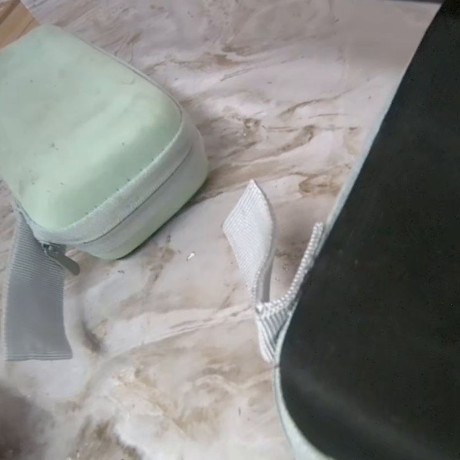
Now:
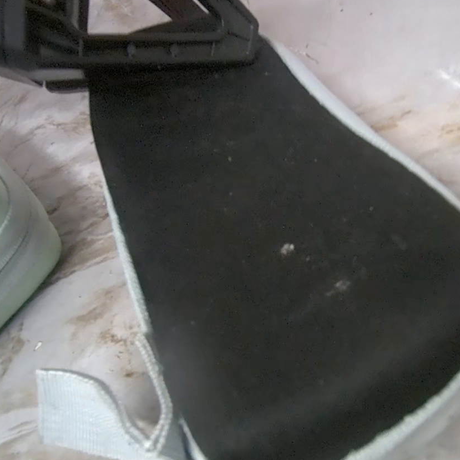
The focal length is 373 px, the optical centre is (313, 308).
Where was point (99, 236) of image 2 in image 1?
[244, 162]
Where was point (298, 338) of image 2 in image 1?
moved
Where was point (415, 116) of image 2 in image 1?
out of view
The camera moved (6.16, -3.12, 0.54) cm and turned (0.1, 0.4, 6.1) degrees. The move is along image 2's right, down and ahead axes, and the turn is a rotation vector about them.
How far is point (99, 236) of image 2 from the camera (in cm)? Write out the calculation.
Same point in image 1: (244, 162)
Lens distortion: small, but non-square pixels can throw off triangulation
Depth by eye: about 18.1 cm
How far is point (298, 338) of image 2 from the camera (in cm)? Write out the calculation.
Same point in image 1: it moved, so can't triangulate
Depth by eye: about 9.4 cm
